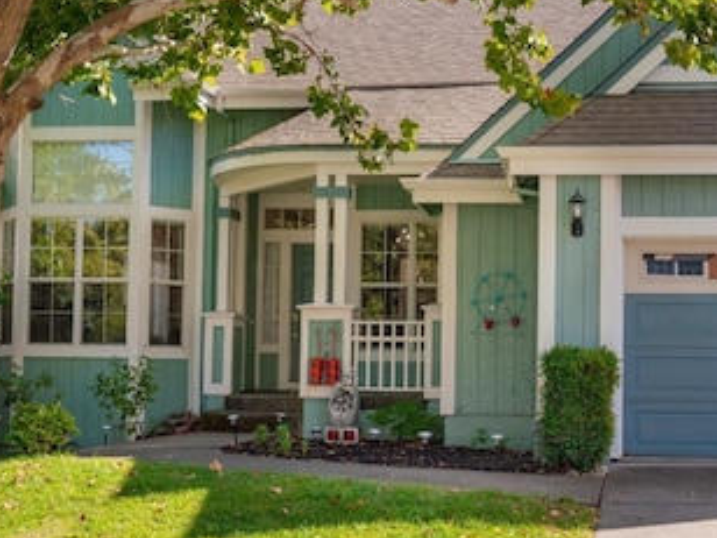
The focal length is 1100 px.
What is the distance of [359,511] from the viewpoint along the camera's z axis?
8211mm

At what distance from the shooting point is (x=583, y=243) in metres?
10.7

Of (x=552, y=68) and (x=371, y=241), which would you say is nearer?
(x=552, y=68)

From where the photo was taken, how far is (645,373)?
10.7m

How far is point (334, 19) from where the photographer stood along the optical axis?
17.2 m

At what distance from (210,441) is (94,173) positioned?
421 cm

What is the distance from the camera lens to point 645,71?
11.2 metres

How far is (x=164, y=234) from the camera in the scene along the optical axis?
14.8 m

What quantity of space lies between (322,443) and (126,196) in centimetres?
467

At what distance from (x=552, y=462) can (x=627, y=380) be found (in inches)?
46.8

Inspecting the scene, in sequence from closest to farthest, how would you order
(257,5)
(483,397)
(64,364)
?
(257,5) < (483,397) < (64,364)

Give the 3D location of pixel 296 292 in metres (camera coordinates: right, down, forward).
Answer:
(-0.84, 0.33, 15.43)

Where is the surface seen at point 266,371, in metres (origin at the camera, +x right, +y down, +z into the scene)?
(-1.25, 1.41, 15.33)

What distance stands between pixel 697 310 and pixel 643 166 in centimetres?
154

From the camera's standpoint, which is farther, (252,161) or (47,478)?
(252,161)

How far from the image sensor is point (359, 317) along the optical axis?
14413 millimetres

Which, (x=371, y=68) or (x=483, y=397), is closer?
(x=483, y=397)

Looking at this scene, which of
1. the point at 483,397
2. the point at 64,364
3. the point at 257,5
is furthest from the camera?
the point at 64,364

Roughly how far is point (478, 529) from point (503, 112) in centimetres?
534

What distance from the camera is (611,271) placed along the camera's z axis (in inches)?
418

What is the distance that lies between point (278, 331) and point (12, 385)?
136 inches

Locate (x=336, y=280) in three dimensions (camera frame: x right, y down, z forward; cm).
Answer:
(-25, 14, 1295)

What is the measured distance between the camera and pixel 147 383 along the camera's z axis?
14012 mm
